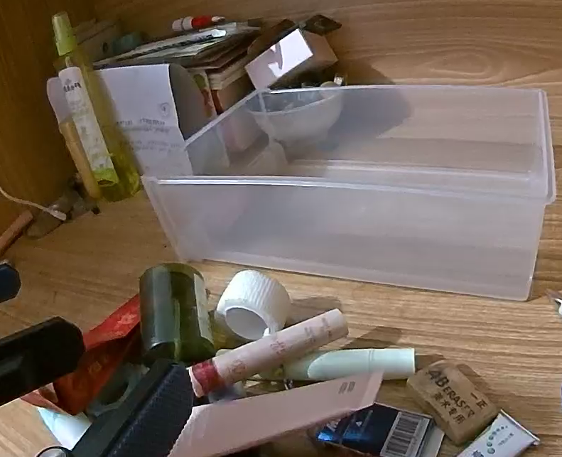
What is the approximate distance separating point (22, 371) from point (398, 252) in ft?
0.640

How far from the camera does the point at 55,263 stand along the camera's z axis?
40.7 centimetres

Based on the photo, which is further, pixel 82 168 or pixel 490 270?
pixel 82 168

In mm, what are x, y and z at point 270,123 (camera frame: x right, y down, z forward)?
(-12, -101, 417)

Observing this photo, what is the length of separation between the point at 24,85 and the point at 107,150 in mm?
180

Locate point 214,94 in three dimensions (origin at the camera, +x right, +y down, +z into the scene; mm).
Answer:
(-72, -136, 433)

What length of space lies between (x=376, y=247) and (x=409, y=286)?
33 mm

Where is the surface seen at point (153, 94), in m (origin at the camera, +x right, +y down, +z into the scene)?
(-0.129, -0.129, 0.406)

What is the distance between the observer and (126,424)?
8.2cm

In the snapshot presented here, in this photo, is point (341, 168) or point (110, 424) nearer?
point (110, 424)

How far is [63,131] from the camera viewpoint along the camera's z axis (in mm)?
460

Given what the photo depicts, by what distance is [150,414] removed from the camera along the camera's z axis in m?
0.089

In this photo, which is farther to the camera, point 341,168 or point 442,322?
point 341,168

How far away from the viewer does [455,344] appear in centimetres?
21.2

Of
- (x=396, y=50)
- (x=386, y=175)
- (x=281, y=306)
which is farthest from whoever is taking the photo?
(x=396, y=50)

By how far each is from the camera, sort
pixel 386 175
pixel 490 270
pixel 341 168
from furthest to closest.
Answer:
pixel 341 168 > pixel 386 175 > pixel 490 270

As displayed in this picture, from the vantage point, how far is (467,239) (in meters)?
0.210

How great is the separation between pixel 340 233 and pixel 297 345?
7.3 cm

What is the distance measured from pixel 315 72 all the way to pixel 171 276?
29.2 cm

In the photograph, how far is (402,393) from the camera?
0.648 ft

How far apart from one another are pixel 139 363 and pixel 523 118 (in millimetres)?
322

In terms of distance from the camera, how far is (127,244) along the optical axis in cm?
39.5

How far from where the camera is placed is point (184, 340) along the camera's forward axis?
0.222 meters
